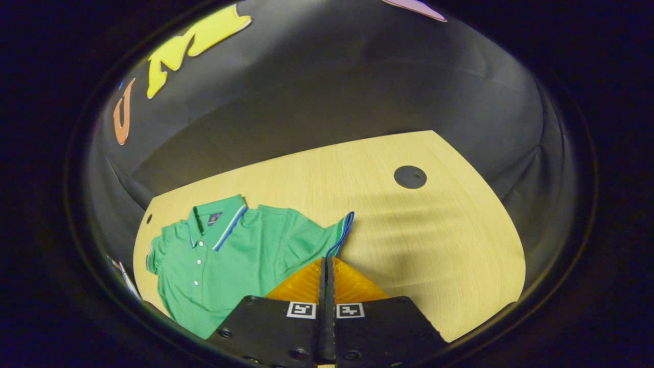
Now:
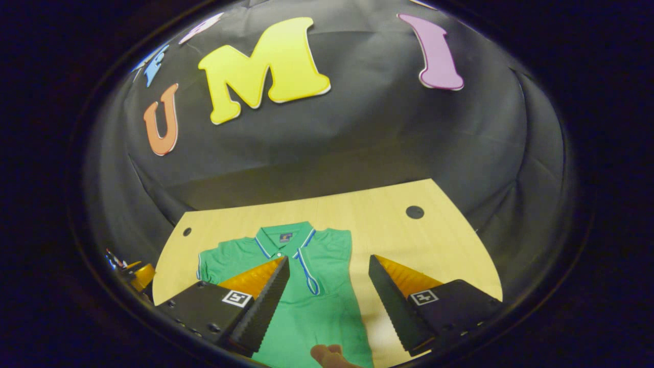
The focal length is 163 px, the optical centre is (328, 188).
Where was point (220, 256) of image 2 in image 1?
[162, 244]
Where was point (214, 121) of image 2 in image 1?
[149, 96]
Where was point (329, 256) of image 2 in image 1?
[254, 251]
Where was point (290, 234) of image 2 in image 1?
[219, 214]
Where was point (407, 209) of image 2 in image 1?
[397, 171]
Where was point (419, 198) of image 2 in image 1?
[415, 155]
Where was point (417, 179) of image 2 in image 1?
[411, 130]
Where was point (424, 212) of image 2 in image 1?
[424, 176]
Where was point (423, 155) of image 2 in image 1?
[414, 89]
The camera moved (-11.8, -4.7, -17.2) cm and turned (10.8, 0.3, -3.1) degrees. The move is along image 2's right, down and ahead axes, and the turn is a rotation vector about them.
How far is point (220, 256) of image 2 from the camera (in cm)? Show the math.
Match in image 1: (162, 244)
Lens distortion: too large to triangulate
Depth ≈ 36.1 cm
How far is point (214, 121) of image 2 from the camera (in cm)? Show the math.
Match in image 1: (149, 96)
Lens distortion: too large to triangulate
Depth ≈ 33.9 cm
